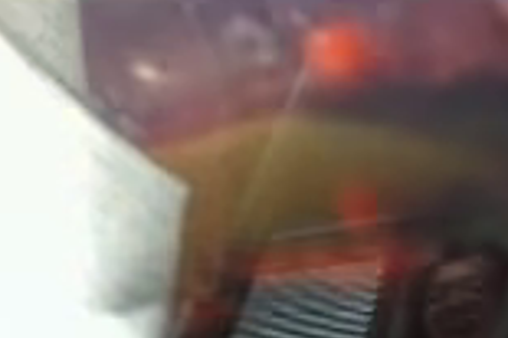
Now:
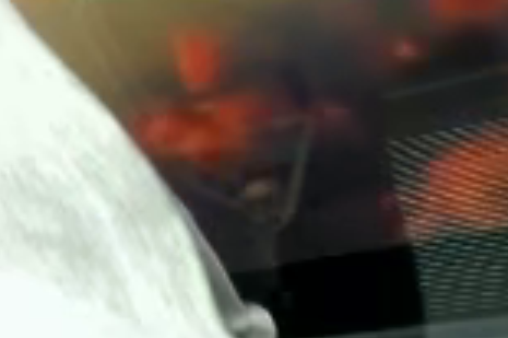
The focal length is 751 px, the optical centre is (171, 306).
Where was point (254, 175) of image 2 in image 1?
moved
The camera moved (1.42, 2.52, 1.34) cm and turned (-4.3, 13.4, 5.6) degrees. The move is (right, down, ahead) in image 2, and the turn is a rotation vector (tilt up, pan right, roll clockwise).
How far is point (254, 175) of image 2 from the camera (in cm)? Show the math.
In image 1: it moved, so can't triangulate
Estimated depth ≈ 19.5 cm
